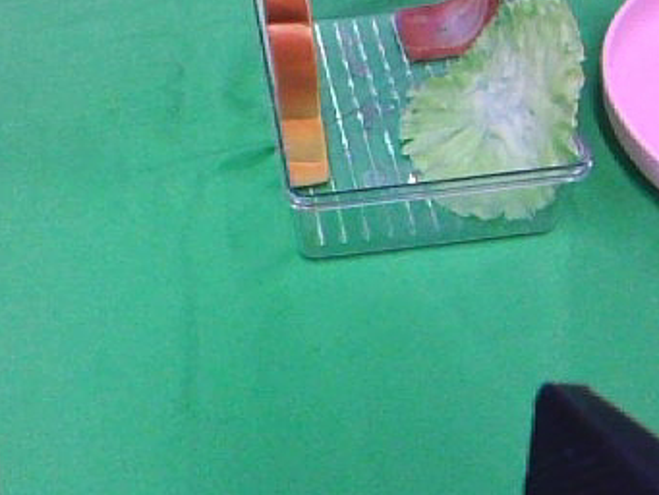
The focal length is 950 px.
Relative to the camera, pixel (x=97, y=347) sits at a depth of 41.4 cm.
From the viewpoint of this photo, pixel (x=277, y=436) is 39.1 cm away.
Relative to the camera, pixel (x=468, y=91) sits at a depth of 49.5 cm.
In this image, the depth of pixel (x=232, y=339) is roughly 41.8 cm.
The distance of pixel (x=232, y=339) from pixel (x=401, y=124) is about 15.4 cm.
From the look of it, pixel (x=51, y=254) is 44.5 cm from the camera.
The z-distance from the camera to pixel (x=401, y=124) is 49.8 cm.
The camera's distance to pixel (x=603, y=41) comes out to 54.3 cm.
